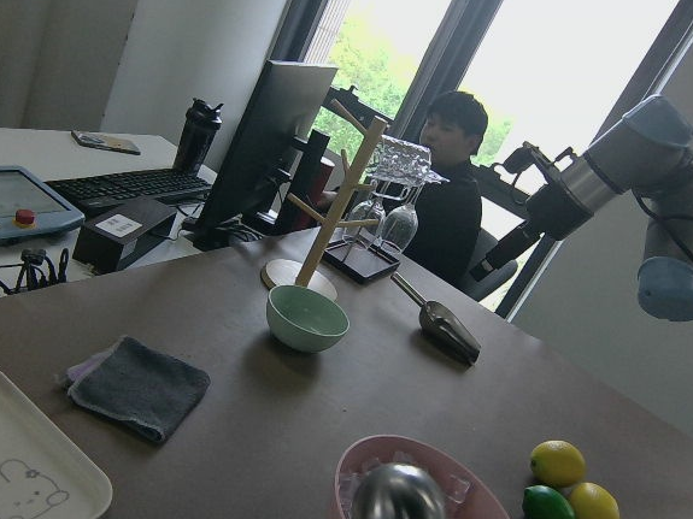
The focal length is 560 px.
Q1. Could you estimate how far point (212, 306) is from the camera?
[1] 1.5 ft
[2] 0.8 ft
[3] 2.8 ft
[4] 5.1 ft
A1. 3

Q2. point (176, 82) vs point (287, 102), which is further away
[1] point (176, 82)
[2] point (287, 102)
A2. 1

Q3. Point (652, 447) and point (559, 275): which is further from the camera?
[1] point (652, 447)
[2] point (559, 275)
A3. 2

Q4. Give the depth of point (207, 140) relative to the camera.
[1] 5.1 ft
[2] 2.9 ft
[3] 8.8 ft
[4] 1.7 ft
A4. 1

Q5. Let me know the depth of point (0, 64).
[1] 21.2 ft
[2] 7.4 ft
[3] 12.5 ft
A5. 2

